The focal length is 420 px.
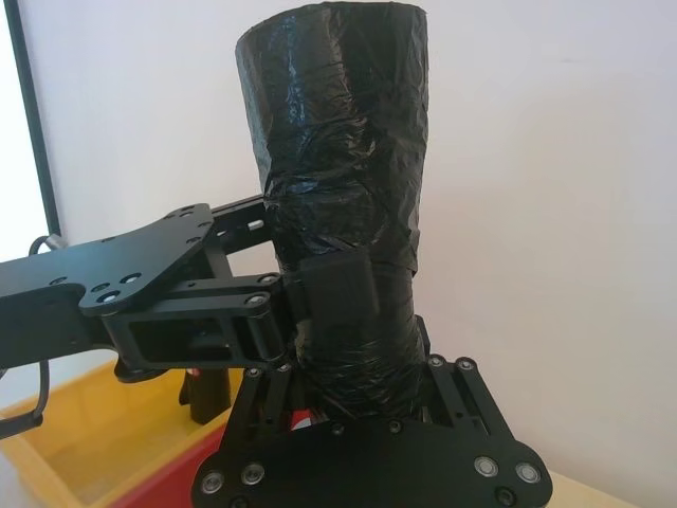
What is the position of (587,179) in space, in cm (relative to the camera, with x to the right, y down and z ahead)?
(17.0, -5.1, 28.4)

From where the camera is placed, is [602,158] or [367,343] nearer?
[367,343]

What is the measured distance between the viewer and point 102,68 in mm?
624

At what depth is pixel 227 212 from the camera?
0.162m

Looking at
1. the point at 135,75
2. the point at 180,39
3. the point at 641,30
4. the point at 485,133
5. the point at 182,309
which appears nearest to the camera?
the point at 182,309

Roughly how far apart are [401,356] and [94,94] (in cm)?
72.5

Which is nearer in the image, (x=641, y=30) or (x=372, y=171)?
(x=372, y=171)

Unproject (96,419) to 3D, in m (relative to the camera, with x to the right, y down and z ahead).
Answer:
(-0.266, 0.181, 0.449)

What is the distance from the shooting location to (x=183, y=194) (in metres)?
0.587

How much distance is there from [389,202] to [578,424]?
33.1 centimetres

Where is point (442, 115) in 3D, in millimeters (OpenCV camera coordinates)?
(83, -112, 336)

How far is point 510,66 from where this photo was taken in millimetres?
293

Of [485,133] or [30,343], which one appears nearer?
[30,343]

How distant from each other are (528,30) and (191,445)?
41.0 cm

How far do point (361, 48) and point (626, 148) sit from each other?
245 mm

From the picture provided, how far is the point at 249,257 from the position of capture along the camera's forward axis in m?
0.543

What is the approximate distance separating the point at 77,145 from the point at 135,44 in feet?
0.884

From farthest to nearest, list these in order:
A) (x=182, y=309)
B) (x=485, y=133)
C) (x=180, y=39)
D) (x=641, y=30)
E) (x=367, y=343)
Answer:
(x=180, y=39), (x=485, y=133), (x=641, y=30), (x=367, y=343), (x=182, y=309)

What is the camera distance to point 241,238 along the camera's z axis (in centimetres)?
16.2

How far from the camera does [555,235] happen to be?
0.309 meters

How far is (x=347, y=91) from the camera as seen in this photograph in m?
0.101

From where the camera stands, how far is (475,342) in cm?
37.9

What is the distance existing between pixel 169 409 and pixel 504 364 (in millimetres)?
375
